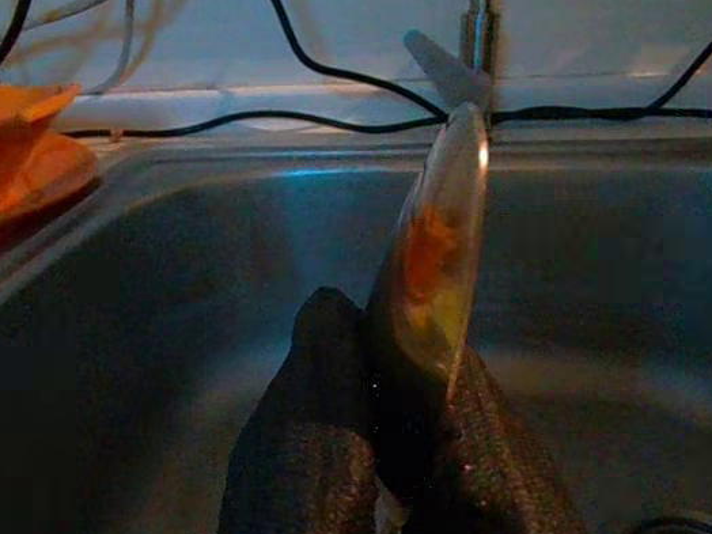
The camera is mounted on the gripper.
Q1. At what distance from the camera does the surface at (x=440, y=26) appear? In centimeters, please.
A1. ~38.7 centimetres

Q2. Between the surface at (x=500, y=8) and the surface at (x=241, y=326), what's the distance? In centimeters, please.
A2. ~28.7 centimetres

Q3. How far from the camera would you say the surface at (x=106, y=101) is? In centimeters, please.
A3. ~43.6 centimetres

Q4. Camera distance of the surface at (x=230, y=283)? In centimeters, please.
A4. ~37.4 centimetres

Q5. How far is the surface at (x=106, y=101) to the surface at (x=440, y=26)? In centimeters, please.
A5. ~26.9 centimetres

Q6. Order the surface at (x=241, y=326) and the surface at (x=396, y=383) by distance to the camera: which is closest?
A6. the surface at (x=396, y=383)

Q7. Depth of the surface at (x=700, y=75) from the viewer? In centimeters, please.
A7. ~39.2 centimetres

